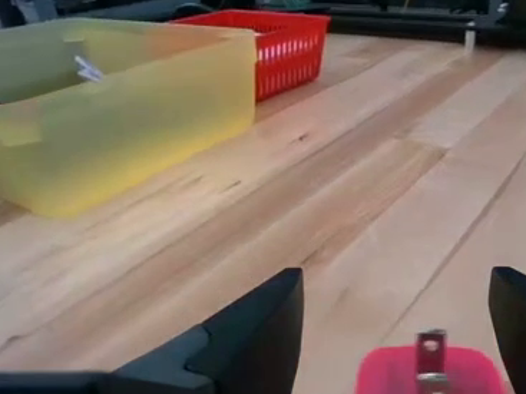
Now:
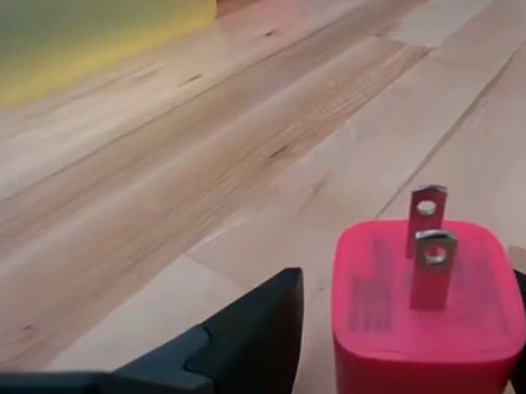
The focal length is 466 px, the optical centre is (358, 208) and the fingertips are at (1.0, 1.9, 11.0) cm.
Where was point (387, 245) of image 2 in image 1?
[399, 370]
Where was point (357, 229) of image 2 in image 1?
[375, 355]
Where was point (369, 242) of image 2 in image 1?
[384, 368]
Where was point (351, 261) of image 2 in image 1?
[369, 386]
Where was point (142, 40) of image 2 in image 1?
[189, 149]
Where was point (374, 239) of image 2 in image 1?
[389, 365]
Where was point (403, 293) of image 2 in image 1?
out of view
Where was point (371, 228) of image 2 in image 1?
[387, 354]
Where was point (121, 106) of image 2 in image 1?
[171, 213]
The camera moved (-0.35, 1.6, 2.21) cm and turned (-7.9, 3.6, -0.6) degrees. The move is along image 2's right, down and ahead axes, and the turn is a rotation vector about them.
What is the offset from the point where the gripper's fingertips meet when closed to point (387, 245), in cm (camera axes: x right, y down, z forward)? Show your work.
Same point in image 1: (399, 370)
Lens distortion: small
Without the rotation = (399, 370) rotated by (7.9, -3.6, 0.6) degrees = (367, 301)
Shift in y = 301 - 245 = 56 px
Pixels from centre = 301 - 208 = 93 px
Depth = (focal length × move down - pixels from centre × move ahead) / shift = (466 × 1.6 - 93 × 2.21) / 56 = (745.6 - 205.53) / 56 = 540.07 / 56 = 9.6 cm
Right of the camera = (x - centre x) × depth / focal length = (387 - 358) × 9.6 / 466 = 0.6 cm
Down from the camera = (y - centre y) × depth / focal length = (245 - 208) × 9.6 / 466 = 0.8 cm
From the fingertips = (right, down, depth) - fingertips = (0.6, 0.8, 9.6) - (1.0, 1.9, 11.0) = (-0.4, -1.1, -1.4) cm
Between the fingers? maybe
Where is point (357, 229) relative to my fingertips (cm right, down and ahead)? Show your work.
Same point in image 1: (375, 355)
Lens distortion: small
Without the rotation = (375, 355) rotated by (7.9, -3.6, 0.6) degrees = (344, 287)
Shift in y = 287 - 229 = 58 px
Pixels from centre = 287 - 208 = 79 px
Depth = (focal length × move down - pixels from centre × move ahead) / shift = (466 × 1.6 - 79 × 2.21) / 58 = (745.6 - 174.59) / 58 = 571.01 / 58 = 9.8 cm
Right of the camera = (x - centre x) × depth / focal length = (357 - 358) × 9.8 / 466 = 0.0 cm
Down from the camera = (y - centre y) × depth / focal length = (229 - 208) × 9.8 / 466 = 0.4 cm
From the fingertips = (right, down, depth) - fingertips = (0.0, 0.4, 9.8) - (1.0, 1.9, 11.0) = (-1.0, -1.5, -1.2) cm
Between the fingers? maybe
